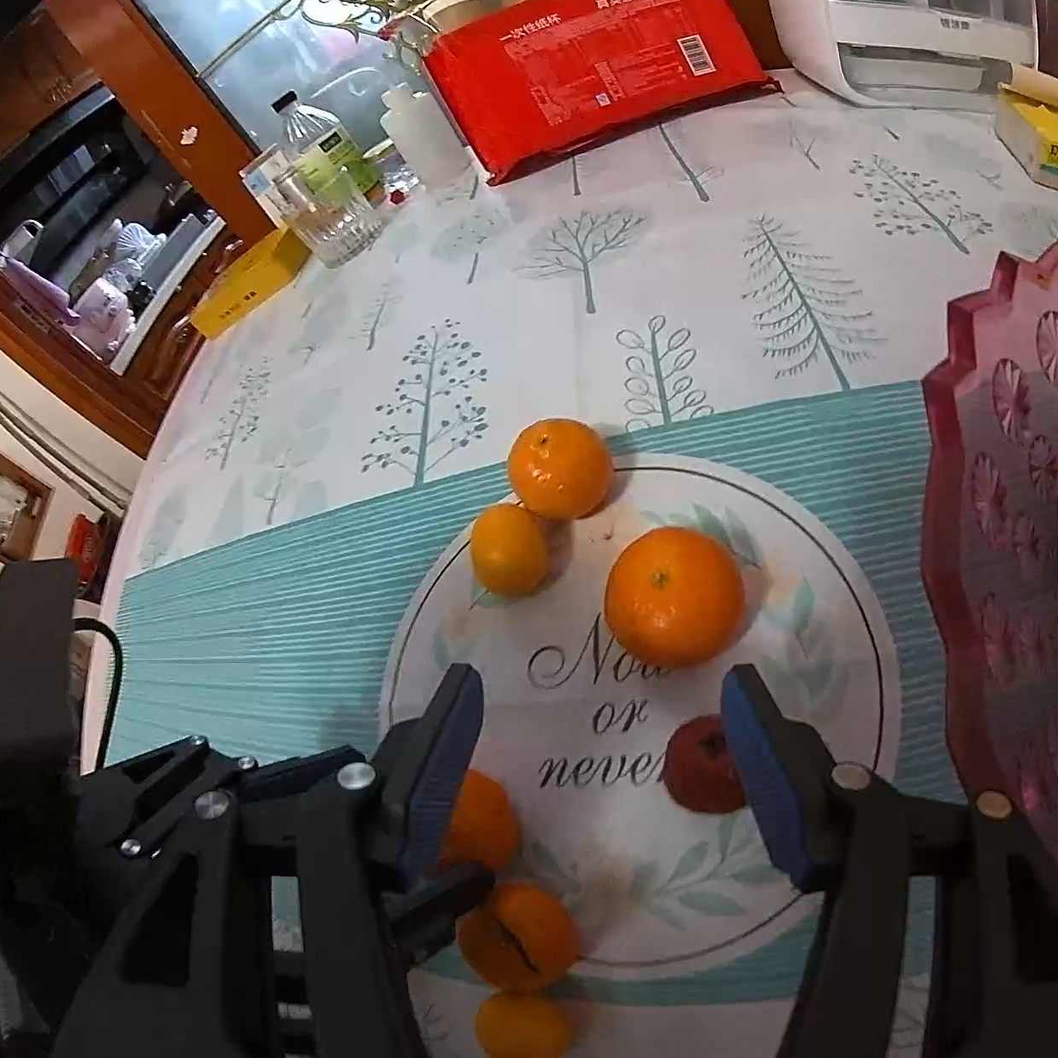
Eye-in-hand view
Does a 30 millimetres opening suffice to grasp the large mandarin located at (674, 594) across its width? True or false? False.
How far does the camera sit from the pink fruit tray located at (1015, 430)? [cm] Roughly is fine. 13 centimetres.
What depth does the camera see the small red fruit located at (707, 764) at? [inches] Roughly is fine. 5 inches.
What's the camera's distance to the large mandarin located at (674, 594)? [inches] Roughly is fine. 6 inches.
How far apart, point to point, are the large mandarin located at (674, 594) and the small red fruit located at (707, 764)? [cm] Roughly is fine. 5 centimetres.
